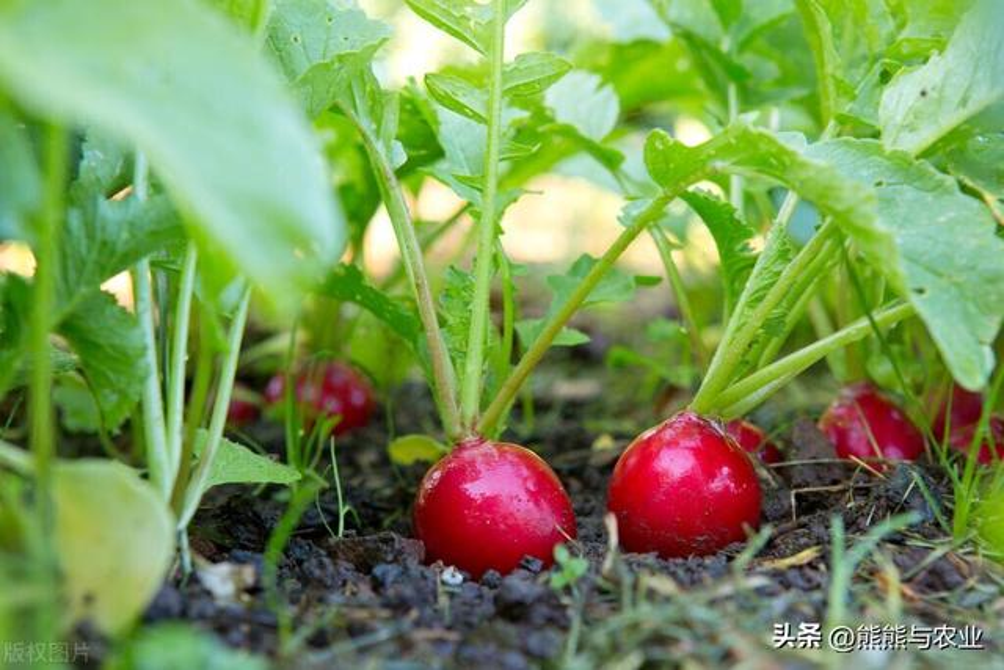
1. width of the red radish at (491,507)?
3.0 centimeters
